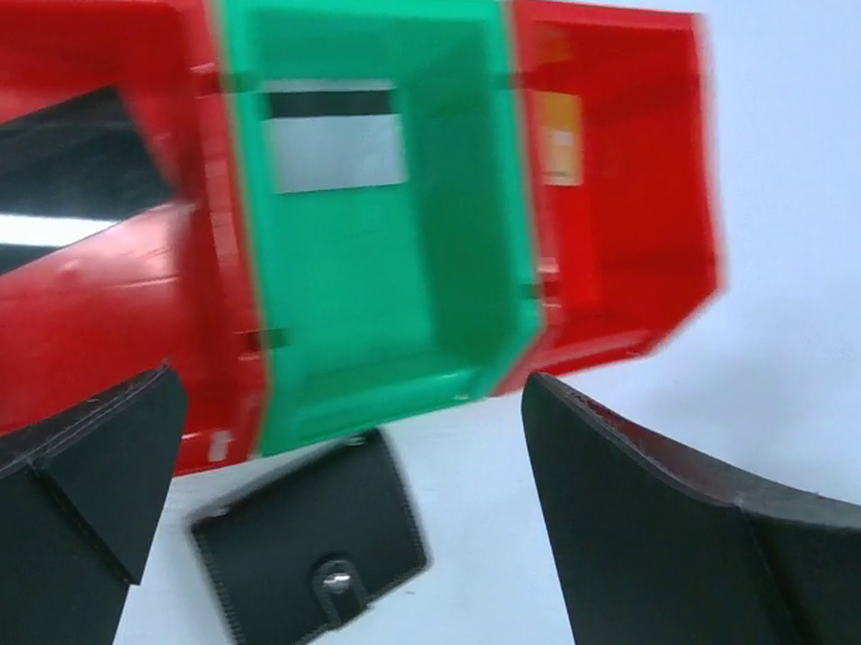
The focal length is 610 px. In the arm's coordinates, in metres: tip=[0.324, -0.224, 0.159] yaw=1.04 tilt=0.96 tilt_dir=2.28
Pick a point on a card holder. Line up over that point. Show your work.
Card holder: at (310, 540)
Spot straight below the gripper: (274, 361)
Gap right in the picture ≈ 0.034 m
Gap up in the picture ≈ -0.089 m
Picture right, in the arm's axes = (cos(yaw), sin(yaw)) = (cos(1.04), sin(1.04)) = (0.506, 0.862)
Picture up, in the arm's axes = (-sin(yaw), cos(yaw)) = (-0.862, 0.506)
Move = gap right · picture right + gap up · picture up = 0.034 · (0.506, 0.862) + (-0.089) · (-0.862, 0.506) = (0.094, -0.016) m
Target = tip + move = (0.324, -0.224) + (0.094, -0.016) = (0.418, -0.240) m
Distance to move = √(0.094² + (-0.016)²) = 0.095 m
Lined up to begin with (within 0.02 m)? 0.095 ≥ 0.02, so no
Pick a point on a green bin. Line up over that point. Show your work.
Green bin: at (384, 194)
Spot straight below the gripper: (274, 361)
Gap right in the picture ≈ 0.077 m
Gap up in the picture ≈ 0.078 m
Picture right, in the arm's axes = (cos(yaw), sin(yaw)) = (cos(1.04), sin(1.04)) = (0.506, 0.862)
Picture up, in the arm's axes = (-sin(yaw), cos(yaw)) = (-0.862, 0.506)
Move = gap right · picture right + gap up · picture up = 0.077 · (0.506, 0.862) + 0.078 · (-0.862, 0.506) = (-0.028, 0.106) m
Target = tip + move = (0.324, -0.224) + (-0.028, 0.106) = (0.296, -0.118) m
Distance to move = √((-0.028)² + 0.106²) = 0.110 m
Lined up to begin with (within 0.02 m)? 0.110 ≥ 0.02, so no
